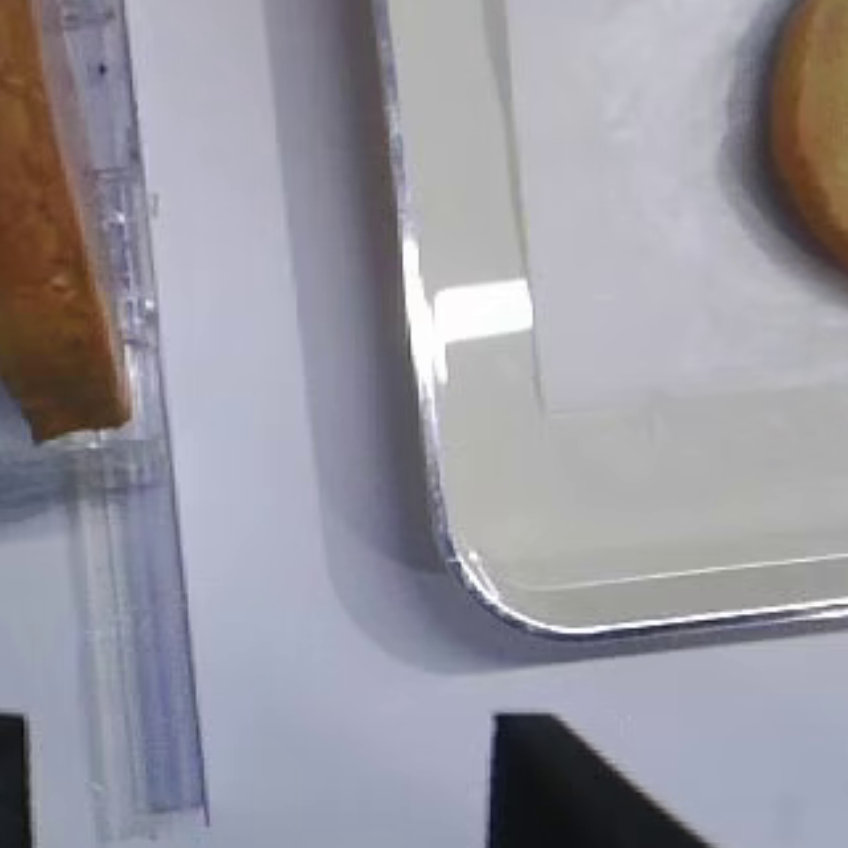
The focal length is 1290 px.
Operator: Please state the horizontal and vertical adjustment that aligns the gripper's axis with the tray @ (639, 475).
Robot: Right 8.9 centimeters and down 3.2 centimeters.
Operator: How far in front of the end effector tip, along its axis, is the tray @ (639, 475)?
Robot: 17.8 centimeters.
